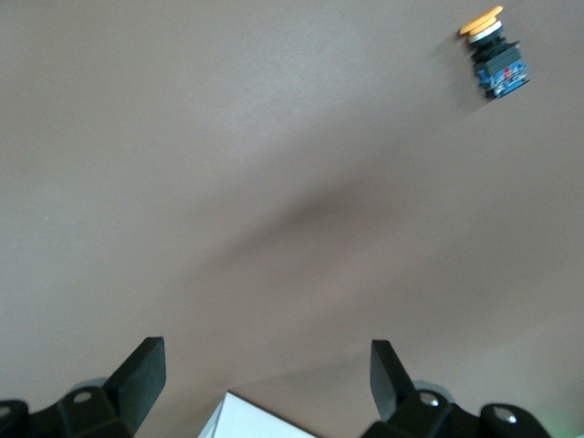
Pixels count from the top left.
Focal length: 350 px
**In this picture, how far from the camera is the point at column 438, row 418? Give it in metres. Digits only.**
0.097

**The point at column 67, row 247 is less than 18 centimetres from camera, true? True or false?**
false

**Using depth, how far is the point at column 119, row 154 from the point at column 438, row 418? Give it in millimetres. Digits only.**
424

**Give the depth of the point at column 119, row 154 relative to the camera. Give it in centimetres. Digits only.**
41.5

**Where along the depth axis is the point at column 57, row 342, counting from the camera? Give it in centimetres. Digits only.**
49.5

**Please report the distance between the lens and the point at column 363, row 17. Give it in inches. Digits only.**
14.3

